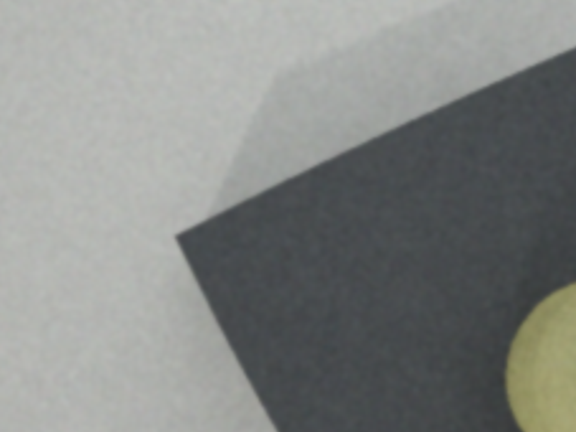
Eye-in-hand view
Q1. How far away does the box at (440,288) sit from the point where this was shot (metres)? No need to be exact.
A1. 0.18

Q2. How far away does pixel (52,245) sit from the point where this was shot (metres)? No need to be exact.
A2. 0.22

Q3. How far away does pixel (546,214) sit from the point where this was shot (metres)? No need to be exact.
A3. 0.18

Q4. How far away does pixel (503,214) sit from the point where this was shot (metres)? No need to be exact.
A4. 0.18

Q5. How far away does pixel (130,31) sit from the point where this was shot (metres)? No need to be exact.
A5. 0.23

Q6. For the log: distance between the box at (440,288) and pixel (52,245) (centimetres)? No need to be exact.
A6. 11

